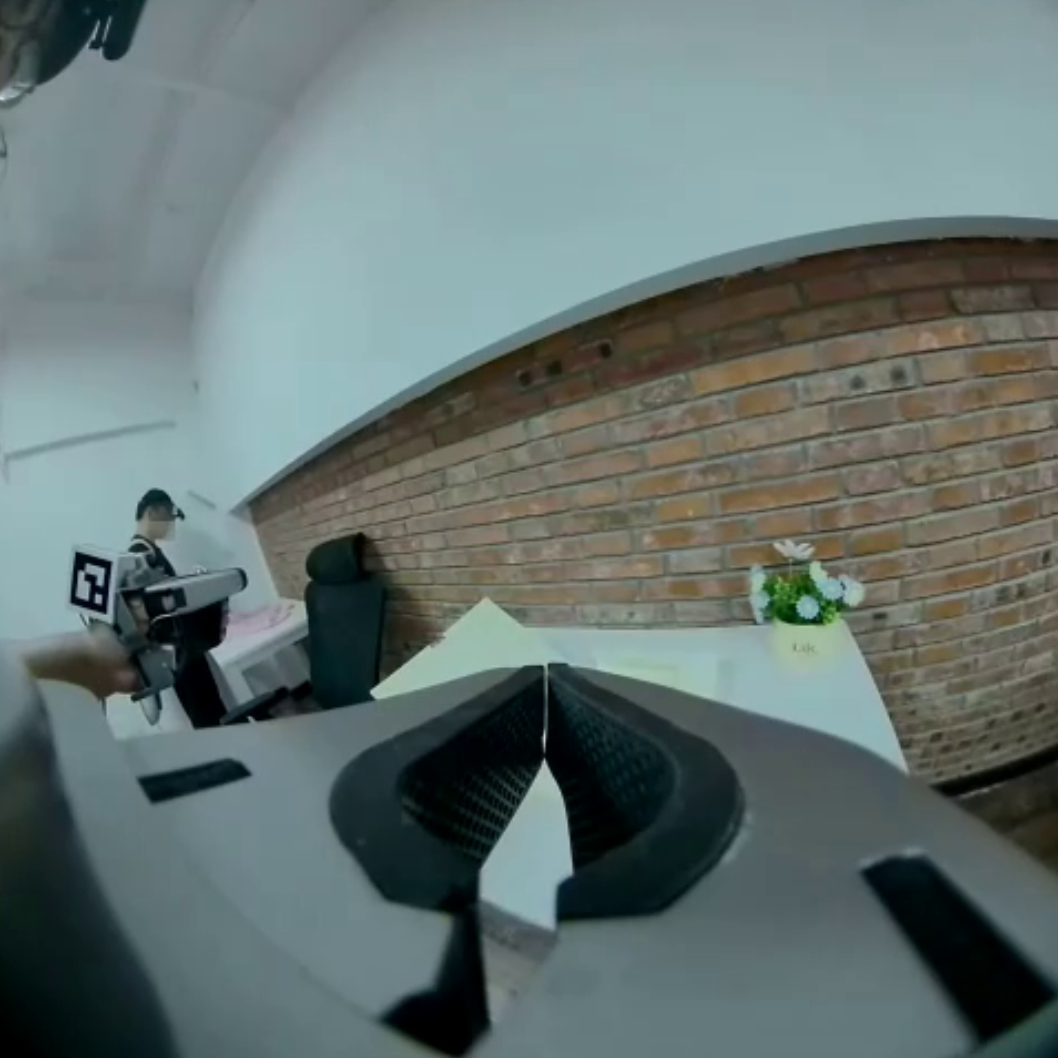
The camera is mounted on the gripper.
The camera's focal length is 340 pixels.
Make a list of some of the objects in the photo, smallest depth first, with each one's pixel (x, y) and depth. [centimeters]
- potted flower plant: [806, 604]; 44.4 cm
- white paper sheet: [482, 639]; 65.4 cm
- black office chair: [344, 604]; 110.3 cm

